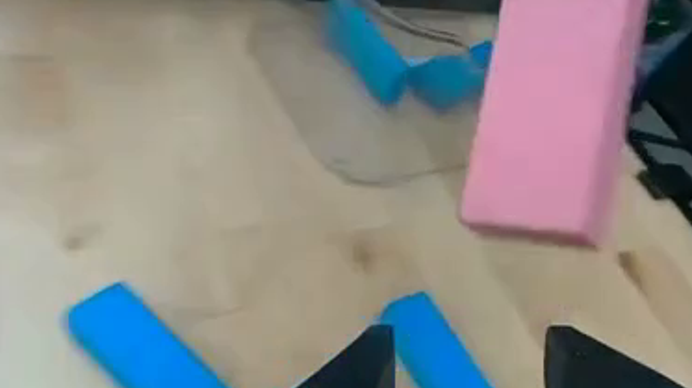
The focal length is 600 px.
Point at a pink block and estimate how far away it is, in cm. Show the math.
Pixel: (548, 143)
Edge pixels: (494, 58), (630, 85)
Size in pixels = √((630 - 494)² + (85 - 58)²) = 139 px
Actual size ≈ 2.5 cm
Depth = focal length · actual size / size in pixels = 600 · 2.5 / 139 = 10.8 cm
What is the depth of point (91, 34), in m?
0.330
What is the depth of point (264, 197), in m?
0.306
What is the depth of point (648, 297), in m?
0.368
